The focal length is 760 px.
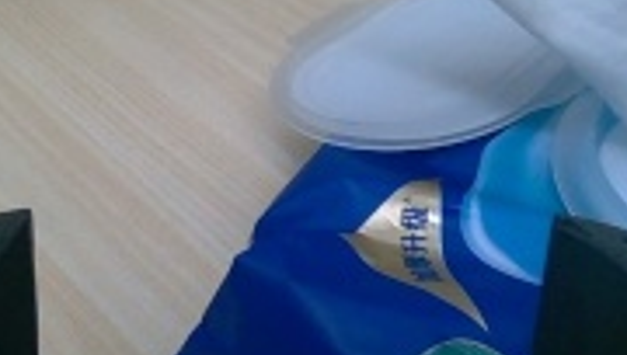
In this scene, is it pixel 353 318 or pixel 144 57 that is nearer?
pixel 353 318

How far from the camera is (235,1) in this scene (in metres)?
0.24

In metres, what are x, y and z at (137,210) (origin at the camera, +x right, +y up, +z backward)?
(-0.045, -0.009, -0.191)

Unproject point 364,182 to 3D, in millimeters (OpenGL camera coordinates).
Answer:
(9, -1, -148)

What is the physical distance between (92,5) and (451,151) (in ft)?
0.45

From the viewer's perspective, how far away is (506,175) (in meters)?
0.15

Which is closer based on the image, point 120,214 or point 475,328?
point 475,328

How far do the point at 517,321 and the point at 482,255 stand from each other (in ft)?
0.05

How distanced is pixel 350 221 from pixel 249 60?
100 millimetres

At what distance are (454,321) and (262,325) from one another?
0.03 m

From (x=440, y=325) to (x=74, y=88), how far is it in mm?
138

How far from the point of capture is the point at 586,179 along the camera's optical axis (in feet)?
0.46

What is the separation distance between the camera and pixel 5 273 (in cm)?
8.4

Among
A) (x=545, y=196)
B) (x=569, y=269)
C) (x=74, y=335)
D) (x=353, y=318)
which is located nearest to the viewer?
(x=569, y=269)

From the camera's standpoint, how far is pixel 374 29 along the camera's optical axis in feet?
0.66

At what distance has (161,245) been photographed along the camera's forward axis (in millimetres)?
185

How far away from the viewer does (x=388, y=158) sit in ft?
0.51

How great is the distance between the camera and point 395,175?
150 mm

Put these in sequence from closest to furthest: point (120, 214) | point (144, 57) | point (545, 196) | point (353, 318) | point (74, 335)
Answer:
1. point (353, 318)
2. point (545, 196)
3. point (74, 335)
4. point (120, 214)
5. point (144, 57)

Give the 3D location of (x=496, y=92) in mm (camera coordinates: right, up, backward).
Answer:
(38, 18, -168)

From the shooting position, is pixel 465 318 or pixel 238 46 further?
pixel 238 46

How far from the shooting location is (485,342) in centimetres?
12.1
